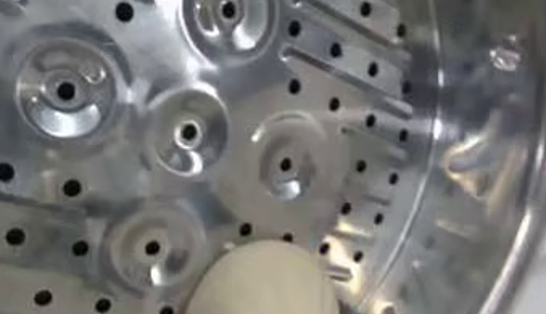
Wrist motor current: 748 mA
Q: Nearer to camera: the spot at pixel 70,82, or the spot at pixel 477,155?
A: spot at pixel 70,82
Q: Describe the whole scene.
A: A shiny silver metal surface with many small holes, several round dimples and some long ridges fills most of the view. A curved metal rim runs along the right side. A smooth, pale rounded object is partly visible at the bottom edge.
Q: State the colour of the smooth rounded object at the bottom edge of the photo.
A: The smooth rounded object is a pale cream colour.
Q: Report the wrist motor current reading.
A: The wrist motor current is 748 mA.
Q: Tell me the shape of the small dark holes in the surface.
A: Round.
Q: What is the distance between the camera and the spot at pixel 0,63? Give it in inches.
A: 7.2
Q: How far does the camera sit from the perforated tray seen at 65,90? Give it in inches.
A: 7.8
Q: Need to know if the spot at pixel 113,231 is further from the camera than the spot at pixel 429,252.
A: No.
